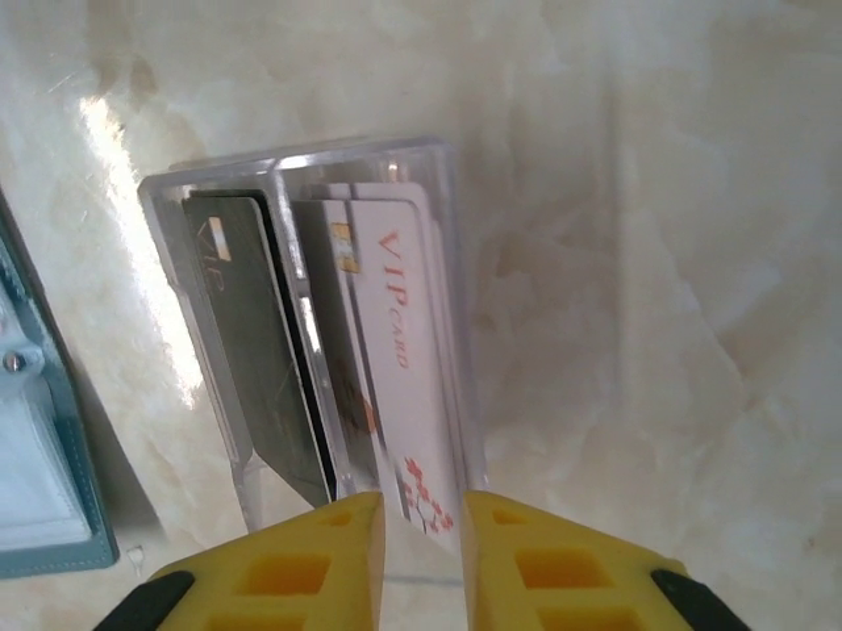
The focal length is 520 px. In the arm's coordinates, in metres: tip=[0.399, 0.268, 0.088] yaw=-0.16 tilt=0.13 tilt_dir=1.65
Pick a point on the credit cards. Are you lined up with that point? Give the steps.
Credit cards: at (401, 329)
Spot straight below the gripper: (427, 445)
Offset right in the picture ≈ -0.005 m
Offset up in the picture ≈ 0.026 m
Picture right, in the arm's axes = (cos(yaw), sin(yaw)) = (cos(-0.16), sin(-0.16)) = (0.987, -0.159)
Picture up, in the arm's axes = (-sin(yaw), cos(yaw)) = (0.159, 0.987)
Move = offset right * picture right + offset up * picture up = -0.005 * (0.987, -0.159) + 0.026 * (0.159, 0.987) = (-0.001, 0.026) m
Target = tip + move = (0.399, 0.268) + (-0.001, 0.026) = (0.398, 0.294) m
Length of the move = sqrt((-0.001)^2 + 0.026^2) = 0.026 m
Lined up (within 0.02 m)? 0.026 >= 0.02, so no
